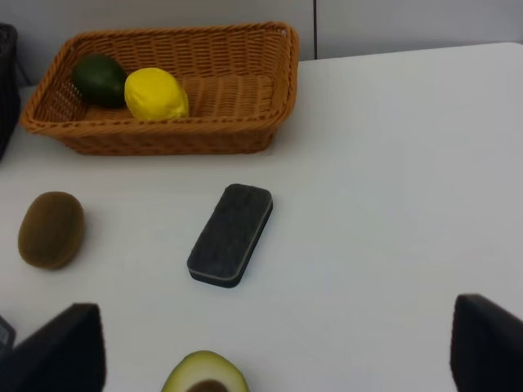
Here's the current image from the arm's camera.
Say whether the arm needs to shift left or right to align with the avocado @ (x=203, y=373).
left

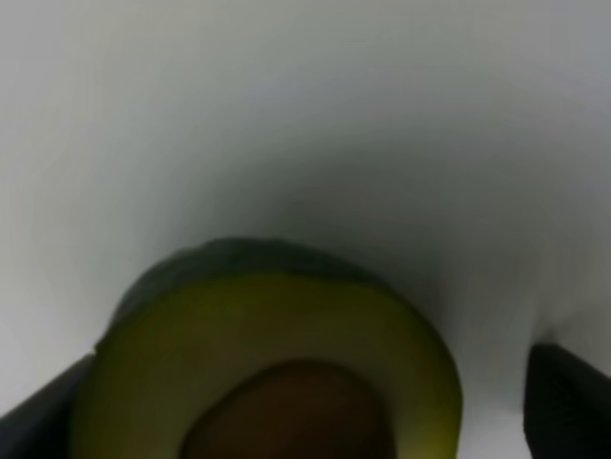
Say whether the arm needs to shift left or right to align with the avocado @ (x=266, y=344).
left

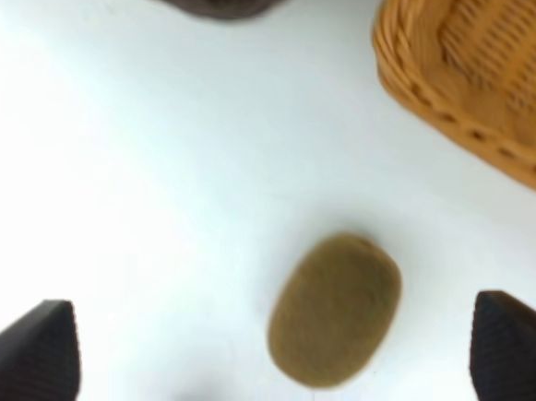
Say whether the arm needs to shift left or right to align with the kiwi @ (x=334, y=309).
right

